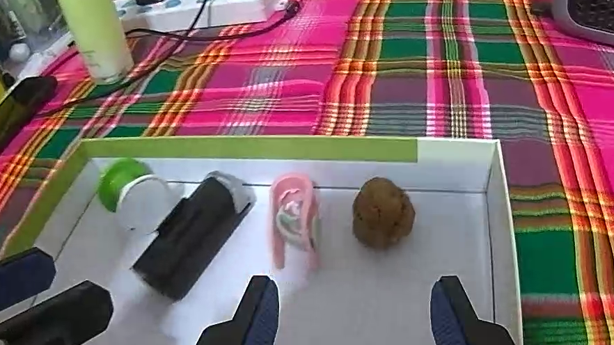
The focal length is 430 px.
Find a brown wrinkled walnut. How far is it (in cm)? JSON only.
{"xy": [382, 207], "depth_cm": 17.8}
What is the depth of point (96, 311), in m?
0.119
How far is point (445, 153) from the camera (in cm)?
19.2
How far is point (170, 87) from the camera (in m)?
0.318
